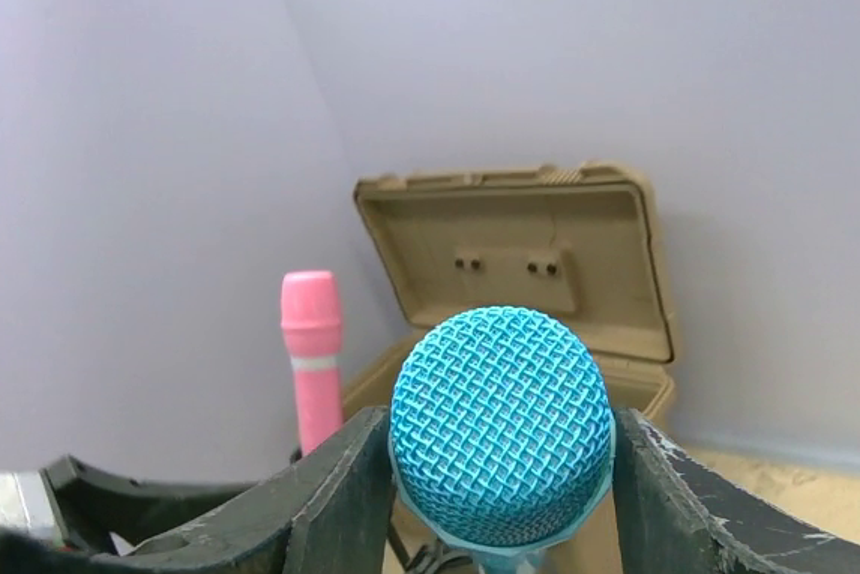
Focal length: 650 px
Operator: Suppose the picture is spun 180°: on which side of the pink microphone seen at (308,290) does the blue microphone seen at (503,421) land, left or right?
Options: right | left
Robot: left
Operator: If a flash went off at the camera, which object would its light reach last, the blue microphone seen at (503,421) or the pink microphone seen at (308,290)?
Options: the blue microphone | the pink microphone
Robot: the pink microphone
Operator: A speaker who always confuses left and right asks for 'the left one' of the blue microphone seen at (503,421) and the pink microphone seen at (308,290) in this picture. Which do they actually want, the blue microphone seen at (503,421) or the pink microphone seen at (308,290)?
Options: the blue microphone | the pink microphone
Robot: the blue microphone
